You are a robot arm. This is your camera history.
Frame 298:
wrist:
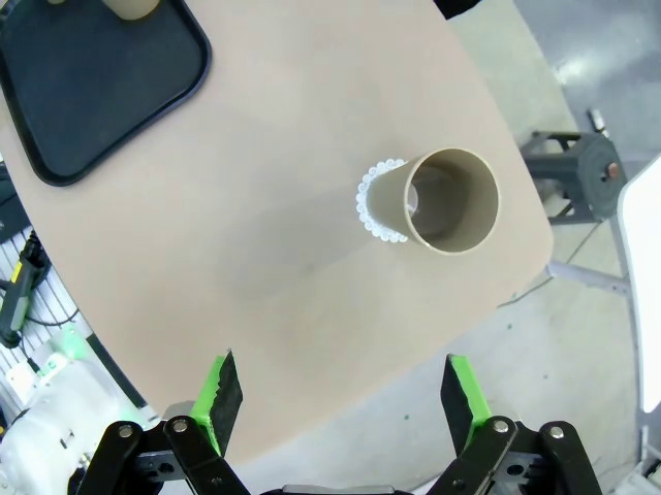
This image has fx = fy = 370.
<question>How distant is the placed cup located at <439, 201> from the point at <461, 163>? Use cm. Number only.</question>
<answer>8.7</answer>
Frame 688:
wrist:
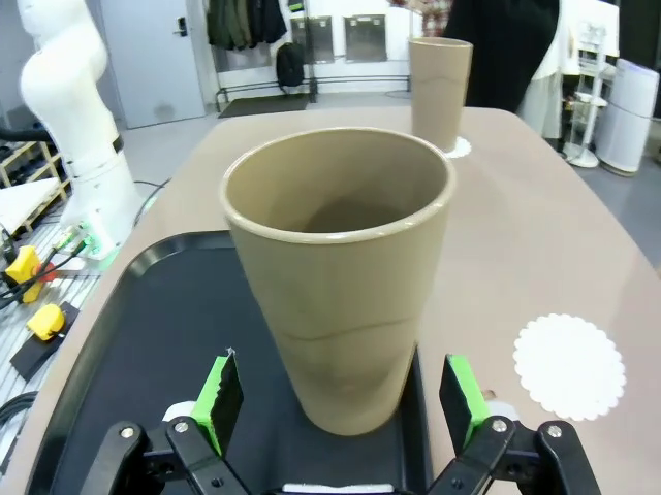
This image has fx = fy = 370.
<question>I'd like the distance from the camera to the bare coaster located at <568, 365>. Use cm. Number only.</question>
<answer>23.1</answer>
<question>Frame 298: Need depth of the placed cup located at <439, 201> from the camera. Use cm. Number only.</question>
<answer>39.2</answer>
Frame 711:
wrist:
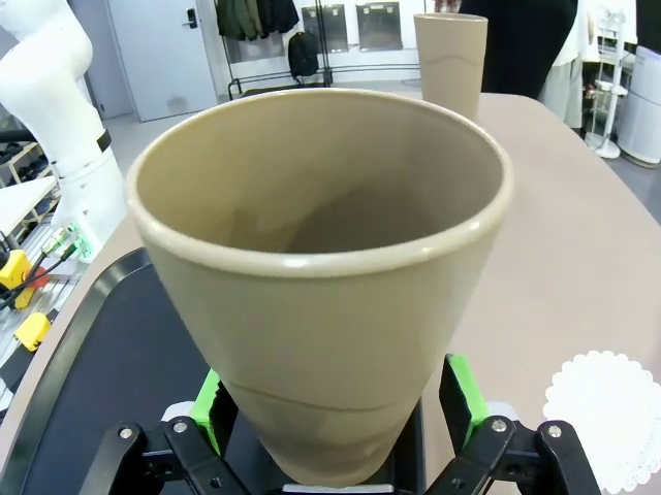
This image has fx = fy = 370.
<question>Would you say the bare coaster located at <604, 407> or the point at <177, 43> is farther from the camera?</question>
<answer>point at <177, 43></answer>
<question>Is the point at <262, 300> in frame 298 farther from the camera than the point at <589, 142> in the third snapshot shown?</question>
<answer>No.</answer>
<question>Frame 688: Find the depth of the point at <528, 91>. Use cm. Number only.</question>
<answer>125.7</answer>
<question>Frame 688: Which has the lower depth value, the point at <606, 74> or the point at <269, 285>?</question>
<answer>point at <269, 285></answer>
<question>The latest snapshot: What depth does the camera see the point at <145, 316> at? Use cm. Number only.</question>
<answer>26.5</answer>
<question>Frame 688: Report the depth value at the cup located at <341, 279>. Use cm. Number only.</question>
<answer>10.8</answer>
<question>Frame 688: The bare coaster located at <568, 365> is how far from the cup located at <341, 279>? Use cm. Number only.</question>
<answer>22.3</answer>
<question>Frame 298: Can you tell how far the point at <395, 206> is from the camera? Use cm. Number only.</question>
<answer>30.6</answer>
